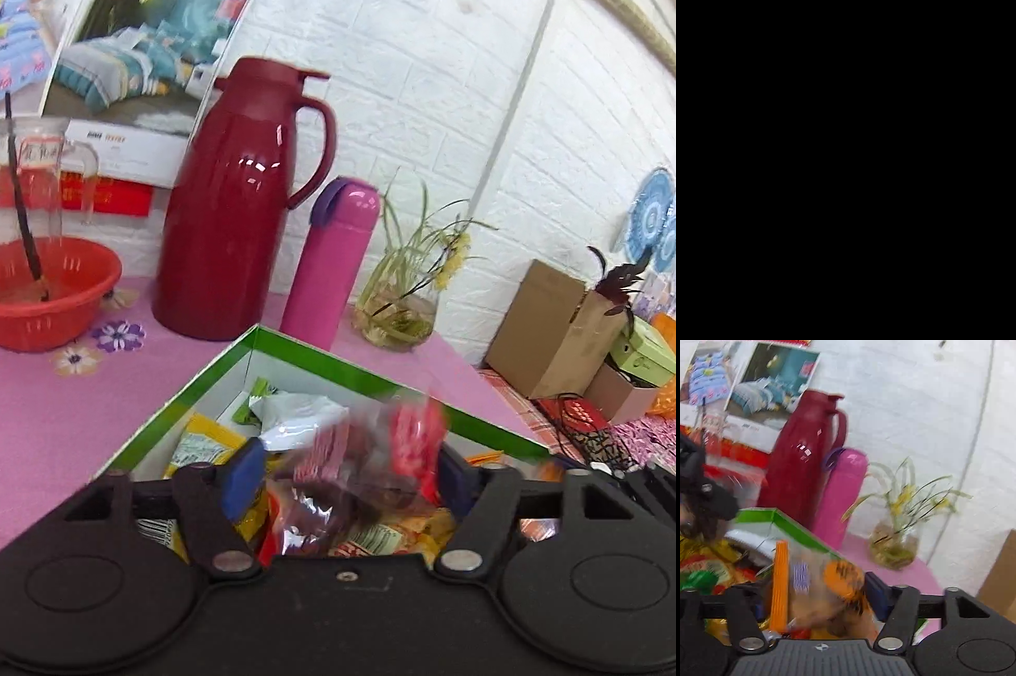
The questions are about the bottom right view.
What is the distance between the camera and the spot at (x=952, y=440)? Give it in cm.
Roughly 53.5 cm
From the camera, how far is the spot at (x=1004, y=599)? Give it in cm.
Roughly 48.5 cm
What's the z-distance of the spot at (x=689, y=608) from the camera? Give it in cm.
Roughly 6.2 cm
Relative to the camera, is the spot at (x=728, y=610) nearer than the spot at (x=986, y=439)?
Yep
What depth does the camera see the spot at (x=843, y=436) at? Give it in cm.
Roughly 43.1 cm
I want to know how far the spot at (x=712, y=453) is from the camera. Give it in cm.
Roughly 45.9 cm
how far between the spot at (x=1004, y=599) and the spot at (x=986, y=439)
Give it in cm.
Roughly 41.2 cm
